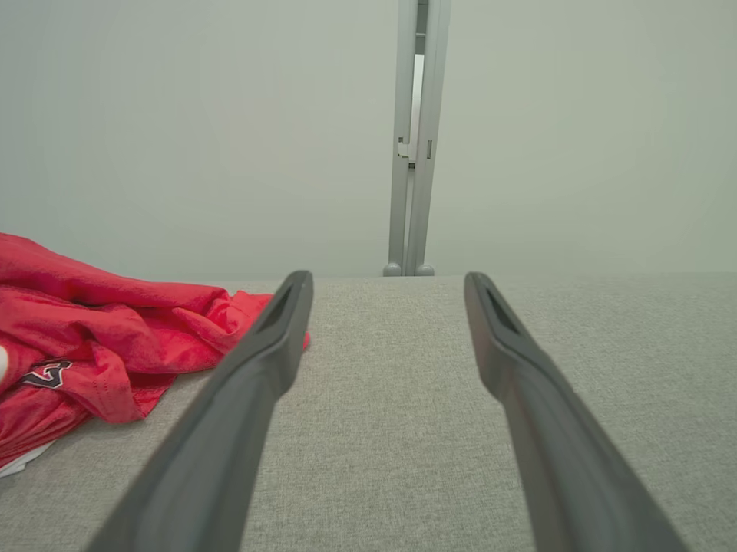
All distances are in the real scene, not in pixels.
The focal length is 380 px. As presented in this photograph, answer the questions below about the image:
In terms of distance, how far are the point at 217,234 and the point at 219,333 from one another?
0.51m

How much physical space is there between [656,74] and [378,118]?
54.9 centimetres

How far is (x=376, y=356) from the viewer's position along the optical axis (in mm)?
328

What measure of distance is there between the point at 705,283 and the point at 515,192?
1.179 ft

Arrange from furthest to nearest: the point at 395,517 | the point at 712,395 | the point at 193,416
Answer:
the point at 712,395
the point at 395,517
the point at 193,416

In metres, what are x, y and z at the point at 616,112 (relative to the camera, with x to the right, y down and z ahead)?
(0.488, -0.324, 0.710)

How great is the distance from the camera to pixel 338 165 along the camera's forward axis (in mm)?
709

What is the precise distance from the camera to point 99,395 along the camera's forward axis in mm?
237

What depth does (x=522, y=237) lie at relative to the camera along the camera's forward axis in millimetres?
811

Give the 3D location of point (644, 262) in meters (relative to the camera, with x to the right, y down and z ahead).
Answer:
(0.667, -0.032, 0.883)

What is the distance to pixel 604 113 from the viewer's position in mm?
708

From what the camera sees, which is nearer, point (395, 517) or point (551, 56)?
point (395, 517)

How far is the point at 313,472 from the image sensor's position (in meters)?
0.23

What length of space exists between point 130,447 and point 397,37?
2.208 feet

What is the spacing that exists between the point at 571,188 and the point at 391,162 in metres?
0.39

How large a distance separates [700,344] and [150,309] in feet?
1.67

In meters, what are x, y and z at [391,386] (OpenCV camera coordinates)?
(0.019, 0.086, 0.296)

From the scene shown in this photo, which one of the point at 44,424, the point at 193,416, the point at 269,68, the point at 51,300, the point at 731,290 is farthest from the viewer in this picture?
the point at 269,68

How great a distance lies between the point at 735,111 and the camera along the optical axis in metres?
0.74

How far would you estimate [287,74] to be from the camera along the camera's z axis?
0.63m

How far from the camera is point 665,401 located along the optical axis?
28.6 cm

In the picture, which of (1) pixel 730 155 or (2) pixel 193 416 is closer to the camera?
(2) pixel 193 416

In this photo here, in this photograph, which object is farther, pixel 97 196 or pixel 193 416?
pixel 97 196
